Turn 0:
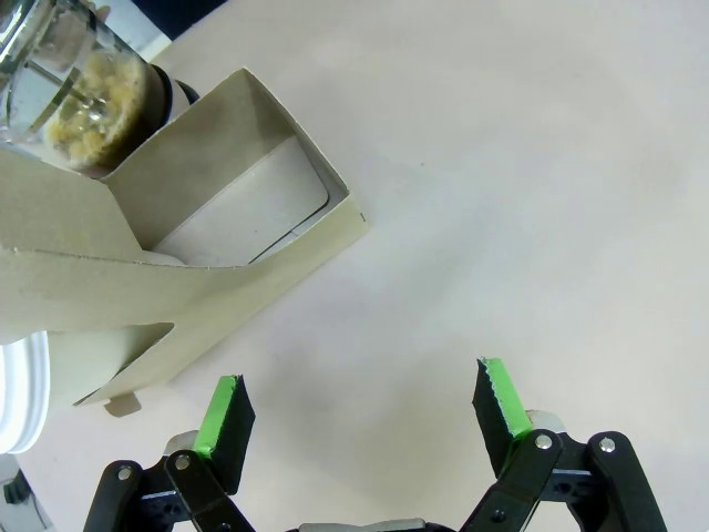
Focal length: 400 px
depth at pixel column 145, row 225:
24.0 cm.
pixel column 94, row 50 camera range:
15.8 cm.
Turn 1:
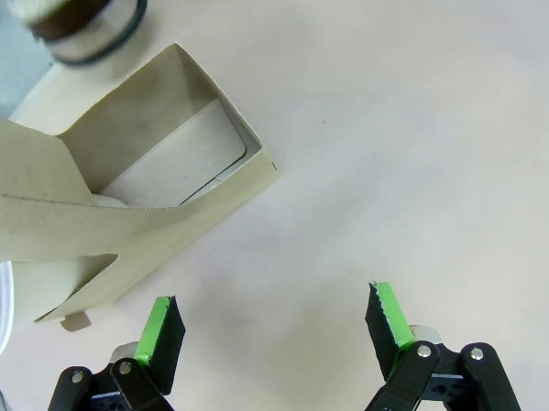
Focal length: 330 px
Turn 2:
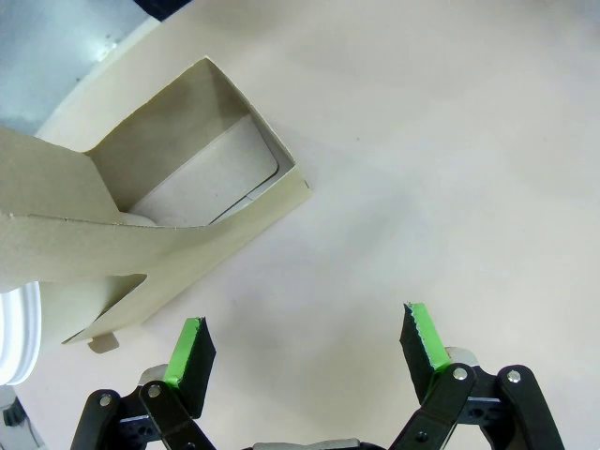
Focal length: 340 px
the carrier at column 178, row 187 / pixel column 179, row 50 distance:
13.7 cm.
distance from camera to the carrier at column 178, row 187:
26.5 cm.
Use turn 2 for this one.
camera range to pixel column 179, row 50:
27.8 cm.
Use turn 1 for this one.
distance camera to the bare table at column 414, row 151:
23.8 cm.
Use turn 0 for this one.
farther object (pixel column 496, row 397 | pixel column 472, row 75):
Pixel column 472, row 75.
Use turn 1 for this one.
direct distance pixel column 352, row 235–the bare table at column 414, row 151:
8.1 cm.
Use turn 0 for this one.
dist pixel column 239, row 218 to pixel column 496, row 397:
20.5 cm.
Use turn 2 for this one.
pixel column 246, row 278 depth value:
25.2 cm.
